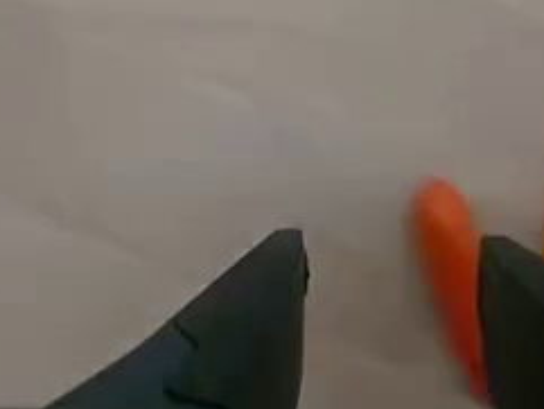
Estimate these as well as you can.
Assess if the surface at [520, 310] is at a larger distance from the camera than the surface at [502, 170]. no
How far is the surface at [477, 48] to the surface at [400, 224]? Roughly is fine. about 2 inches
Could you estimate how far the surface at [267, 215] is from the camera? Roughly is fine. about 7 inches
Depth to the surface at [400, 224], please. Roughly is fine. about 7 inches
What's the camera depth reading for the surface at [405, 105]? Roughly is fine. about 7 inches
